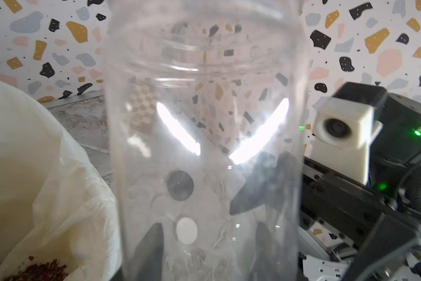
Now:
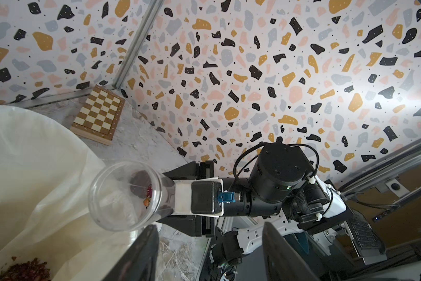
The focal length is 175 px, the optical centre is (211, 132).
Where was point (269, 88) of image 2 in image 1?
[342, 59]
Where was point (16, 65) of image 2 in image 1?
[57, 59]
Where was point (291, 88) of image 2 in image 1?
[382, 53]
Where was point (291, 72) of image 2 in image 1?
[380, 29]
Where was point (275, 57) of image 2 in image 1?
[352, 11]
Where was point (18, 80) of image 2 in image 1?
[61, 75]
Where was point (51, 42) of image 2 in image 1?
[85, 32]
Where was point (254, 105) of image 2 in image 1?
[317, 85]
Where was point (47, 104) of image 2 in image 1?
[90, 99]
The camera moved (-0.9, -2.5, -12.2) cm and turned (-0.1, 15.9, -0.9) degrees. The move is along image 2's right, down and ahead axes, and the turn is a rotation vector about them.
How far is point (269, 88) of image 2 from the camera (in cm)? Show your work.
Match in image 1: (342, 59)
Lens distortion: small, but non-square pixels can throw off triangulation
Depth by eye ≈ 69.6 cm
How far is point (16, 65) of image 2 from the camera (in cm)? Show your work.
Match in image 1: (57, 59)
Lens distortion: small
With the camera's turn undone = (57, 59) rotated by (0.1, -15.9, 0.9) degrees = (-59, 27)
Shift in x = -59 − 16 = -75 px
Pixels from centre = -59 − 211 = -270 px
Depth = (focal length × move right − pixels from centre × move ahead) / shift = (175 × (-0.9) − (-270) × (-12.2)) / (-75) = (-157.5 − 3294) / (-75) = -3451.5 / (-75) = 46.0 cm
